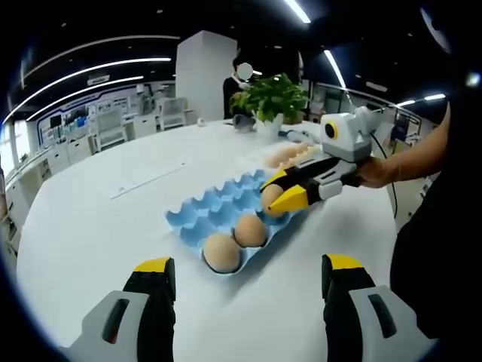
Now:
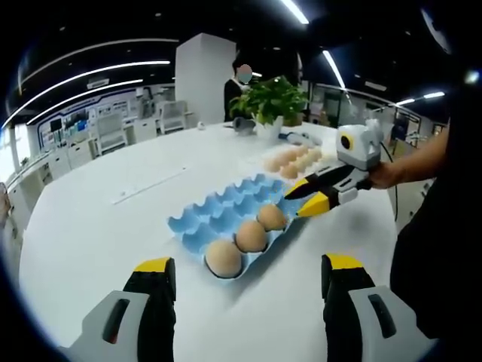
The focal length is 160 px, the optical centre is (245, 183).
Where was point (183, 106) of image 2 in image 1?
[183, 103]
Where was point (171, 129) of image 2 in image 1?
[171, 126]
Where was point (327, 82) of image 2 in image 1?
[327, 82]
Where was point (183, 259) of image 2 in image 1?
[181, 254]
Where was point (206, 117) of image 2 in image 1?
[206, 114]
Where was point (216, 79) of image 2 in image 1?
[216, 76]
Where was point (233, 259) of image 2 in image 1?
[231, 253]
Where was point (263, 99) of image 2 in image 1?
[264, 97]
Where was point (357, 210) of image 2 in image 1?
[356, 208]
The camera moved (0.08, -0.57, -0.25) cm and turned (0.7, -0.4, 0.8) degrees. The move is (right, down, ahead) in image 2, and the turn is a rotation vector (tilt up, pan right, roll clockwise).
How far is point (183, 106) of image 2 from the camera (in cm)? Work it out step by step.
Match in image 1: (183, 103)
Lens distortion: too large to triangulate
Depth ≈ 236.4 cm
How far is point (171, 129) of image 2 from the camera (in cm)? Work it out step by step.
Match in image 1: (171, 126)
Lens distortion: too large to triangulate
Depth ≈ 232.4 cm
